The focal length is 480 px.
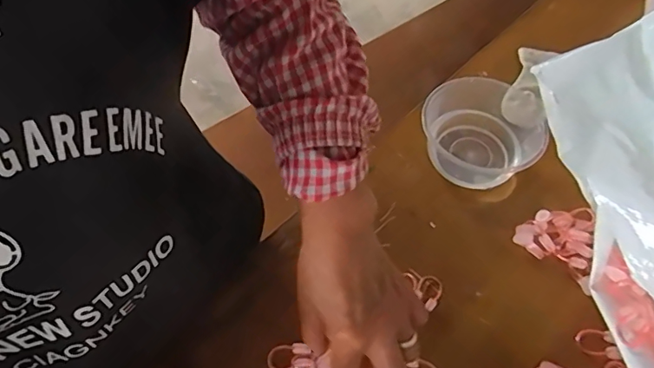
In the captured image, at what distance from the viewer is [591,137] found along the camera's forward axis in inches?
15.03

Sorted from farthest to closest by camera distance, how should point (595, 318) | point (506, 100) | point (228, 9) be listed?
point (506, 100) → point (595, 318) → point (228, 9)

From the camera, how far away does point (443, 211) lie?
481 mm

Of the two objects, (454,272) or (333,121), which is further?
(454,272)

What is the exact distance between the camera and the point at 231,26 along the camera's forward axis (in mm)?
328

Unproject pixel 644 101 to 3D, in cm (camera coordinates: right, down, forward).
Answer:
(24.7, -6.4, 37.7)

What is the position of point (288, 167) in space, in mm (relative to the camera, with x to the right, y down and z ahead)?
(-27, -12, 335)

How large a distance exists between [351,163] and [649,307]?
277 millimetres

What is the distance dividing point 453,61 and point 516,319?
59.3cm

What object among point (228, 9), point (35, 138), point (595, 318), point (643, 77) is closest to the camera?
point (35, 138)

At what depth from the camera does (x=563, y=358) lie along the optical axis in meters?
0.404

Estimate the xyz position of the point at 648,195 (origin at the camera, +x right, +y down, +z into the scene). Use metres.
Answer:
(0.237, 0.009, 0.357)

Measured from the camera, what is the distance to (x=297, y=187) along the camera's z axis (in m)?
0.328

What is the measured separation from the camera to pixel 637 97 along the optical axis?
379 mm

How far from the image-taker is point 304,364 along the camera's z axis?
392 millimetres

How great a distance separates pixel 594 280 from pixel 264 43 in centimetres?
33.1

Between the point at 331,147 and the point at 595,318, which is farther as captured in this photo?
the point at 595,318

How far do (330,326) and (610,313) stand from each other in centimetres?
23.2

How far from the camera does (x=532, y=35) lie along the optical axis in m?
0.595

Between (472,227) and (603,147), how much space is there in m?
0.138

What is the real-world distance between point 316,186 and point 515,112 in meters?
0.313

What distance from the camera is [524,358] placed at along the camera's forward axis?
40.4 centimetres

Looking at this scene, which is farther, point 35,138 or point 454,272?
point 454,272
